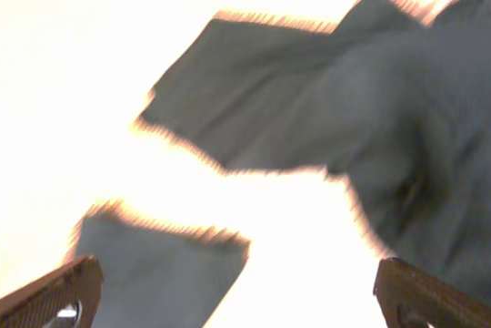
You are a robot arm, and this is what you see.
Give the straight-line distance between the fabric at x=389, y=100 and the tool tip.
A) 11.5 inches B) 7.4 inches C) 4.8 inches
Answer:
B) 7.4 inches
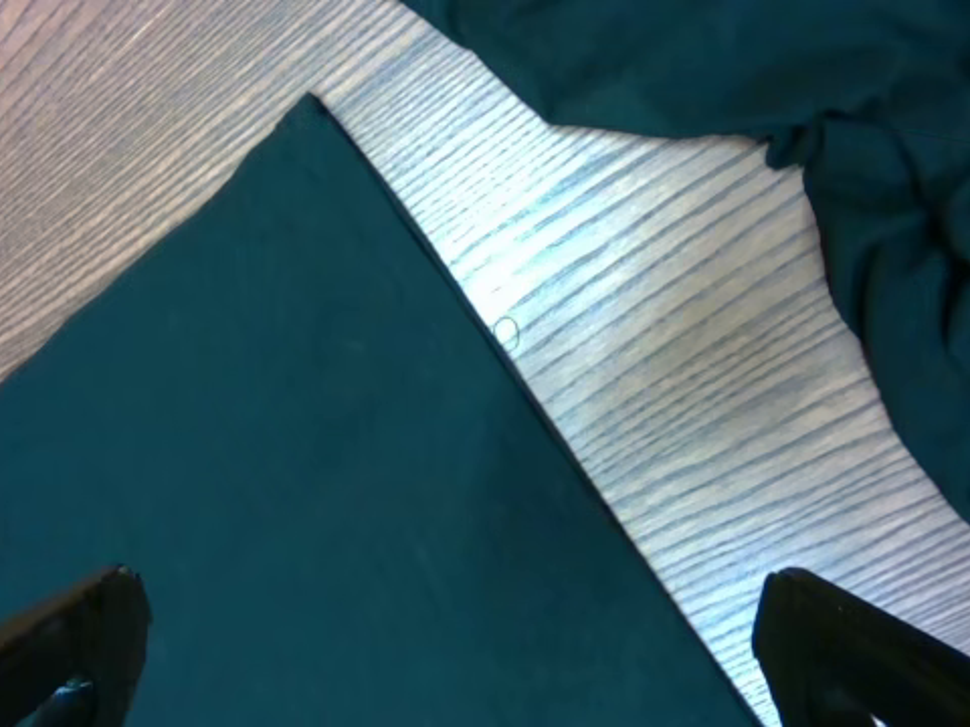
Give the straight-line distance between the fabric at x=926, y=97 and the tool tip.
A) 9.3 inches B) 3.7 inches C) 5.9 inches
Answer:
A) 9.3 inches
